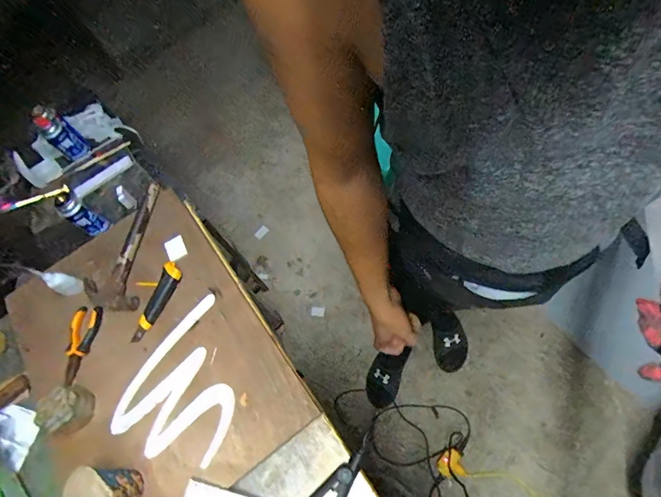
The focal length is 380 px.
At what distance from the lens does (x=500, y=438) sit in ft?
3.89

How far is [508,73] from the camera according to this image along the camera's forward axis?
0.25 m

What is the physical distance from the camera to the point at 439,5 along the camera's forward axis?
22.5 centimetres

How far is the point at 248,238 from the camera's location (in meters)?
1.64

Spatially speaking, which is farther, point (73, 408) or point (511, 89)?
point (73, 408)

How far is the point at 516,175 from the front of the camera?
1.118ft

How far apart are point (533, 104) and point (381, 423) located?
1204 millimetres

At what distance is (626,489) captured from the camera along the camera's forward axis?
1086 mm

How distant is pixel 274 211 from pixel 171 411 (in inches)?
46.01

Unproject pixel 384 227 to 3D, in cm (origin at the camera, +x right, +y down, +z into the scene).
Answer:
(7.8, -3.0, 54.7)

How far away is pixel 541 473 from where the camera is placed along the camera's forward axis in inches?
45.18

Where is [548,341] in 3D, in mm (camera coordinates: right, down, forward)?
(725, 310, 1263)

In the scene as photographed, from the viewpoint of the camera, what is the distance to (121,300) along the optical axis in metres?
0.75

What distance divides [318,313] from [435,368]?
0.47 metres

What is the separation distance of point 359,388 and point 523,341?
577mm

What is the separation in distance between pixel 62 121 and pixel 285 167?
2.876 ft

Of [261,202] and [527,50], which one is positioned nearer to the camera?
[527,50]

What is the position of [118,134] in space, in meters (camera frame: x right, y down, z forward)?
(-0.676, -0.363, 1.234)

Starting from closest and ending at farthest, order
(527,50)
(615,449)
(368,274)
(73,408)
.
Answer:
(527,50), (368,274), (73,408), (615,449)

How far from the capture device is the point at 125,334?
0.72 m

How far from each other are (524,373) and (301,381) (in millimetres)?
923

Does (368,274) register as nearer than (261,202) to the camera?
Yes

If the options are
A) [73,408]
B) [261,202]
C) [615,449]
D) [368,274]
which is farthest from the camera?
[261,202]
